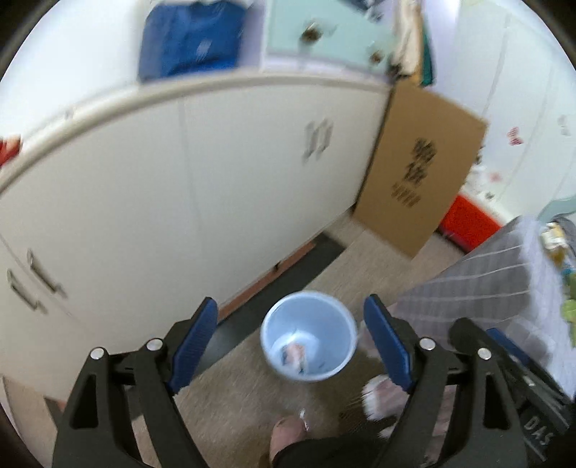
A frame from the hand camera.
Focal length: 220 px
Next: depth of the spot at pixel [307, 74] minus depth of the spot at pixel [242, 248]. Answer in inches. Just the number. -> -8.7
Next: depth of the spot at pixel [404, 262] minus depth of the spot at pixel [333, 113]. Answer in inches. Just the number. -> 20.2
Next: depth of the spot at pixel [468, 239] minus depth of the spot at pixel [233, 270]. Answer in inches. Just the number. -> 16.2
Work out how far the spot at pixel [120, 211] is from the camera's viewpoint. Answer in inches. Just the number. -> 11.3
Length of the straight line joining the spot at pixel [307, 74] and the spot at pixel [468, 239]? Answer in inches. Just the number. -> 53.5
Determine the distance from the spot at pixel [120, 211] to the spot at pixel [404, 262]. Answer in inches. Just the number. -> 47.8
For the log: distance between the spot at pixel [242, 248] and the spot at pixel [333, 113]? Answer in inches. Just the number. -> 19.2
